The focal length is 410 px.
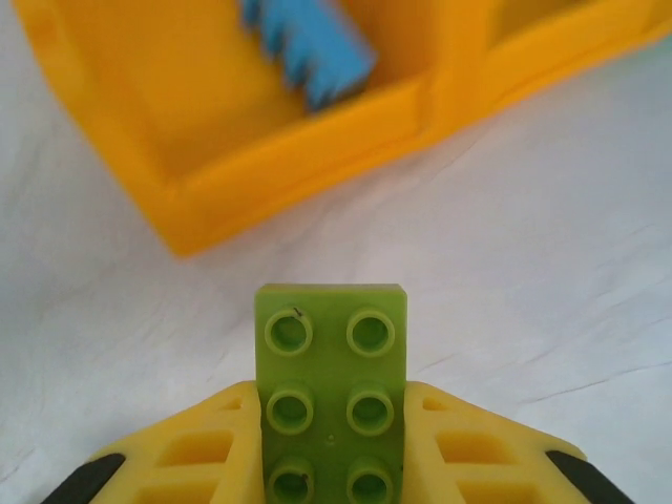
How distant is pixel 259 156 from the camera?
0.136 metres

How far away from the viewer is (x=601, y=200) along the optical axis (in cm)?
20.3

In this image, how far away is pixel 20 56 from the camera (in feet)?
0.572

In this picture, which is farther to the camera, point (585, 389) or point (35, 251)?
point (585, 389)

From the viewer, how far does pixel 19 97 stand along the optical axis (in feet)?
0.564

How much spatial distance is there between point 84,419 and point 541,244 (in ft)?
0.694

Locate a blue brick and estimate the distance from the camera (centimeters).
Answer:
[311,53], 15.5 centimeters

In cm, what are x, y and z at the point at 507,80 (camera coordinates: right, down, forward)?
(7.0, -6.9, 16.2)

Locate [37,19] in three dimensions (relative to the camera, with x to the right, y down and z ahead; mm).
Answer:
(-72, -57, 100)

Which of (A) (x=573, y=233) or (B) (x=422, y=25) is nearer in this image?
(B) (x=422, y=25)

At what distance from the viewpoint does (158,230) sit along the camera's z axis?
13.5 centimetres

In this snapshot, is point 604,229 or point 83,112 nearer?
point 83,112

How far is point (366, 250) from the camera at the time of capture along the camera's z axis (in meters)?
0.183

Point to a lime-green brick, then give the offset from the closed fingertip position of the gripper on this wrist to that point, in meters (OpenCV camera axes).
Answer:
[330,352], offset (-0.001, -0.015, -0.009)

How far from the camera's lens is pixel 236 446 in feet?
0.213

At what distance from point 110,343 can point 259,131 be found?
0.108 m

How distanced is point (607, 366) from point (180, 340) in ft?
0.636

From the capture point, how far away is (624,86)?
0.702 feet

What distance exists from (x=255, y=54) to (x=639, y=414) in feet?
0.798
